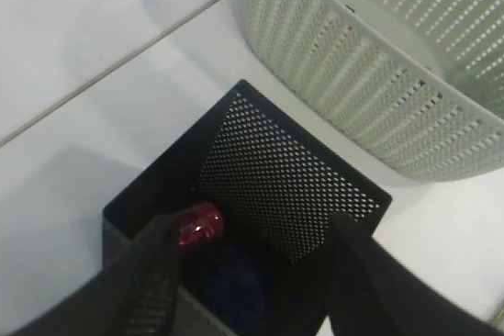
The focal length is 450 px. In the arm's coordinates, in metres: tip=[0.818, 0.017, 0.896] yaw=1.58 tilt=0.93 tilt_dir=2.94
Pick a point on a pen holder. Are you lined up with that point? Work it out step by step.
Pen holder: pixel (281, 174)
Going straight down, the gripper lands at: (180, 314)
Gap right in the picture ~ 0.027 m
Gap up in the picture ~ 0.046 m
Picture right, in the arm's axes = (cos(yaw), sin(yaw)) = (cos(1.58), sin(1.58)) = (-0.009, 1.000)
Picture up, in the arm's axes = (-sin(yaw), cos(yaw)) = (-1.000, -0.009)
Move = gap right * picture right + gap up * picture up = 0.027 * (-0.009, 1.000) + 0.046 * (-1.000, -0.009) = (-0.046, 0.027) m
Target = tip + move = (0.818, 0.017) + (-0.046, 0.027) = (0.772, 0.044) m
Distance to move = sqrt((-0.046)**2 + 0.027**2) = 0.053 m
Lined up (within 0.02 m)? 0.053 >= 0.02, so no
